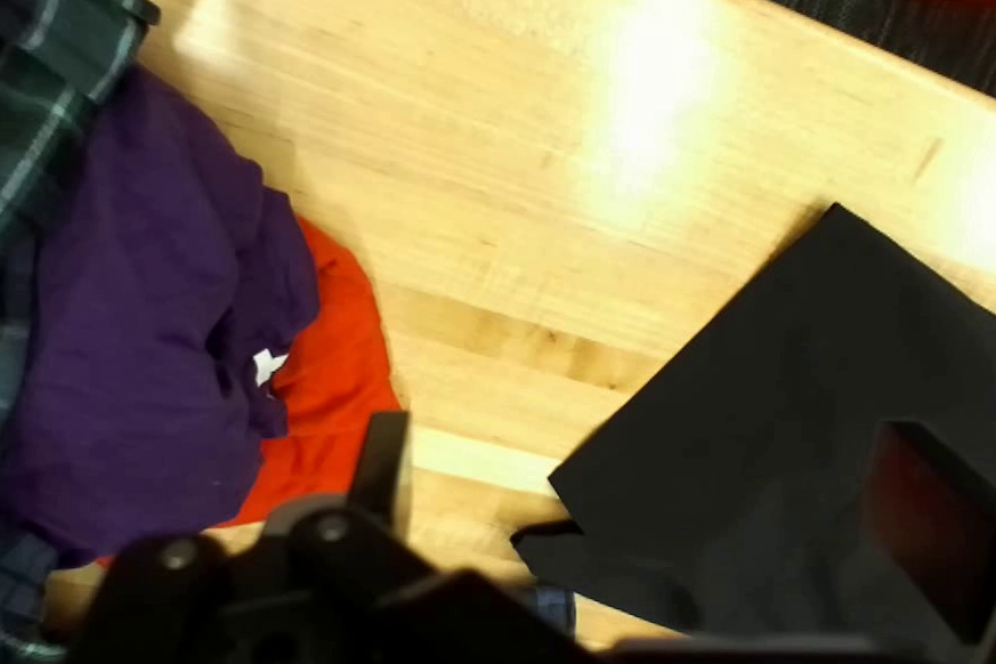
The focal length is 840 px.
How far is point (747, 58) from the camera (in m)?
0.388
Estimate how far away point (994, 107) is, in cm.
41.9
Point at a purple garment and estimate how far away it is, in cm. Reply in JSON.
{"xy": [178, 284], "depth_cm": 31.0}
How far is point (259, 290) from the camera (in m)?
0.350
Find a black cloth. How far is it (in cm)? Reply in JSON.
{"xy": [715, 541], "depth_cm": 49.1}
